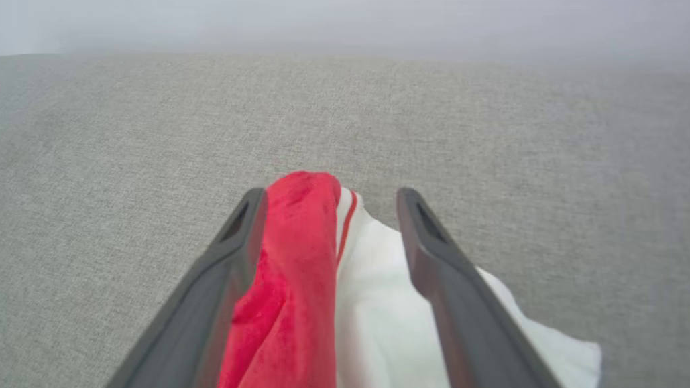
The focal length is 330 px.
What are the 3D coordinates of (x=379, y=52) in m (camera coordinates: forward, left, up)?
(0.438, -0.046, 0.192)

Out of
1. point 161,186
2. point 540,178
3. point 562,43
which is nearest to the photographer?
point 540,178

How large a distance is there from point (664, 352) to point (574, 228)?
0.059 metres

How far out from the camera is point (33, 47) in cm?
59.9

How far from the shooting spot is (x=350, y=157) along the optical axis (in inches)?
8.01

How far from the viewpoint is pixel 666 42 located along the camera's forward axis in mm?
346

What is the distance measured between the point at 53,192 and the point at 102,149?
4.4cm

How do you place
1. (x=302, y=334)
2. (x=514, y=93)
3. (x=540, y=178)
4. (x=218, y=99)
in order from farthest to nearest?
(x=218, y=99)
(x=514, y=93)
(x=540, y=178)
(x=302, y=334)

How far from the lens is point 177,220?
0.190 m

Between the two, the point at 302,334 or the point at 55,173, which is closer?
the point at 302,334

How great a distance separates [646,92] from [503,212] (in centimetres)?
15.0

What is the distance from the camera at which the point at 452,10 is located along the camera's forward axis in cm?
37.1

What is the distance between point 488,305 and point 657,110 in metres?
0.230

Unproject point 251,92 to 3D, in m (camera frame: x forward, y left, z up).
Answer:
(0.254, 0.075, 0.081)

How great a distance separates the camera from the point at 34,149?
0.799ft

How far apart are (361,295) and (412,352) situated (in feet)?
0.100

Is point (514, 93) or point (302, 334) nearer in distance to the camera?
point (302, 334)

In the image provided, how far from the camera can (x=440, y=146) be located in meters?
0.203

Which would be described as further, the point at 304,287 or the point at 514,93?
the point at 514,93

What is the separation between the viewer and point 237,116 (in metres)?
0.237

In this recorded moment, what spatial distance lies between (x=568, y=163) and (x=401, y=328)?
0.134m

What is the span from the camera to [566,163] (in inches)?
7.41

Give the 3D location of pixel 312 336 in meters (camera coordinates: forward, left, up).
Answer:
(0.110, 0.011, -0.047)
